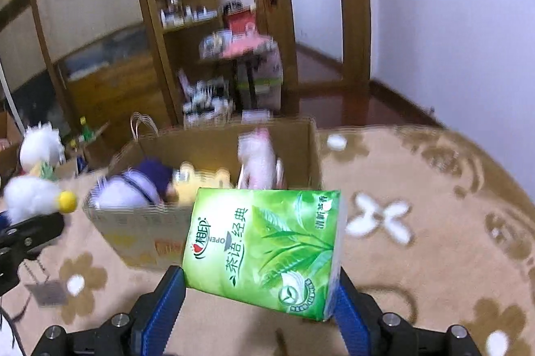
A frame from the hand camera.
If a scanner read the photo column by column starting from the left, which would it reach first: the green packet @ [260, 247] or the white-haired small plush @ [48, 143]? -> the white-haired small plush
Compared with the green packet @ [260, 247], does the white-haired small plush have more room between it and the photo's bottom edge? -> yes
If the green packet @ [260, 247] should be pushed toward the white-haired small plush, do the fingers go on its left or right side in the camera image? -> right
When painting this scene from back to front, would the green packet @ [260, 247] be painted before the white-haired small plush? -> no
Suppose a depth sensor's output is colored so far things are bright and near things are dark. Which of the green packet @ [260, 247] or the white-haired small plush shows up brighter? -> the white-haired small plush
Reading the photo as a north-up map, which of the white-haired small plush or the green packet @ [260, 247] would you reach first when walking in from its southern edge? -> the green packet
